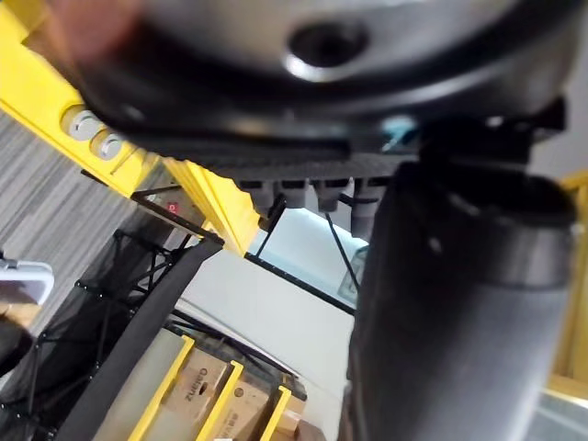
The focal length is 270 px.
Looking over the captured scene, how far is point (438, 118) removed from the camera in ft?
0.153

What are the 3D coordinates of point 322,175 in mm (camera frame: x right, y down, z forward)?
(4, -16, 75)

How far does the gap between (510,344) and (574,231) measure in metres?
0.019

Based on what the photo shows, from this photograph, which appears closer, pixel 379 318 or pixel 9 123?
pixel 379 318

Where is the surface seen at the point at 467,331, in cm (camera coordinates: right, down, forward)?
(2.6, 1.5, 4.4)

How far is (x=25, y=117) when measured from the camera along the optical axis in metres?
0.641

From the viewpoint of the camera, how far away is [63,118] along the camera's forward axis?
0.703m

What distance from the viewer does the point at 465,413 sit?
4.7 cm

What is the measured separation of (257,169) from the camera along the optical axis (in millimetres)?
68

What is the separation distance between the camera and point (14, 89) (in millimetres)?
588

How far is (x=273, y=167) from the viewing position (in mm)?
67

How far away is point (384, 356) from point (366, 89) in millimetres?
49

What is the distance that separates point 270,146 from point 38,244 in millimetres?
1582

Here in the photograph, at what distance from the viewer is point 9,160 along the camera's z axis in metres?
0.867

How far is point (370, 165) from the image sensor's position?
0.217 ft

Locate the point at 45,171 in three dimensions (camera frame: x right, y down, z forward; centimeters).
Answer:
(-98.3, -24.3, 102.5)

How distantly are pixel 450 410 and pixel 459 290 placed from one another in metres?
0.022

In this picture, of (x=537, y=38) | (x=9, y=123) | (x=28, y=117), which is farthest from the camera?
(x=9, y=123)

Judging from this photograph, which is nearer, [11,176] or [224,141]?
[224,141]

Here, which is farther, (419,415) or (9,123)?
(9,123)

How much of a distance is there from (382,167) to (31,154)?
1332mm

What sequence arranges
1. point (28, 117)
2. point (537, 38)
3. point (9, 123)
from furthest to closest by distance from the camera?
point (9, 123), point (28, 117), point (537, 38)
